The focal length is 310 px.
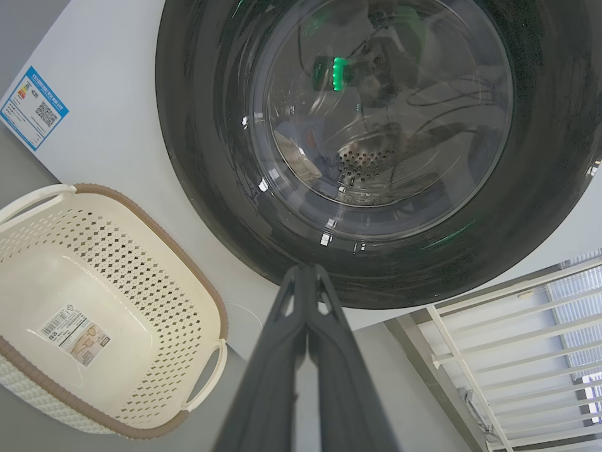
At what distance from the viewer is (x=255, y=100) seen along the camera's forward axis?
36.2 cm

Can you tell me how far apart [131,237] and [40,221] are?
0.106m

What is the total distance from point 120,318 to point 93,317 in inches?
1.54

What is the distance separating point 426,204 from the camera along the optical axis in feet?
1.258

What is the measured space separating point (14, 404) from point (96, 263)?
0.192 m

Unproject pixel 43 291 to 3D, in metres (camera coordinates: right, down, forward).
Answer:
(-0.340, 0.086, 0.409)

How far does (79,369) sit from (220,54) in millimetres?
430

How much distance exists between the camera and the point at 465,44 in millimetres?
293

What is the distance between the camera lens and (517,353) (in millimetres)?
1398

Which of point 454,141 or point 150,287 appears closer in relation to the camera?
point 454,141

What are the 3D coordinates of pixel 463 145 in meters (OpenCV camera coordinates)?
(0.188, -0.093, 0.343)

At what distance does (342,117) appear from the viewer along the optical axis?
368mm

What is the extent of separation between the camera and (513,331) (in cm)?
138.8

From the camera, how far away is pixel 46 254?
426mm

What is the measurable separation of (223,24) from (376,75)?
169 mm

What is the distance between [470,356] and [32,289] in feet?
5.673

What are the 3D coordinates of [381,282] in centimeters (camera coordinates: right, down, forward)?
(10.7, 7.7, 41.0)

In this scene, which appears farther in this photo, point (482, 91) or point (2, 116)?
point (2, 116)

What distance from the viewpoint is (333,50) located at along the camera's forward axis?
0.333 metres

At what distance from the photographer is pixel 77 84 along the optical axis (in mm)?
376
